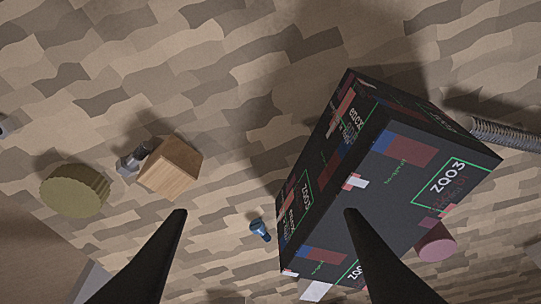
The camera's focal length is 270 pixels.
Input: Estimate how far the box seen at (375, 175) sits to the left or right of the gripper tips. Answer in m.
Output: 0.061 metres to the right
Input: Where does the bolt seen at (505, 136) sit laterally compared with the fingertips? Answer in m.
Output: 0.177 metres to the right
Input: Which of the cap and the point at (526, 36) is closer to the fingertips?
Output: The cap
Input: quick check: the bolt seen at (132, 161) left or right of the tool tip
Output: Left
Input: The block seen at (171, 168) sideways from the fingers: how far? Answer in m.
Output: 0.069 metres to the left
Input: how far do my fingers have to go to hit the bolt seen at (259, 228), each way
Answer in m.
Output: 0.007 metres to the left, then 0.100 metres down, then 0.083 metres forward
Input: How far am I from the point at (441, 63), measured at the fingertips? Answer in m.
Output: 0.166 metres
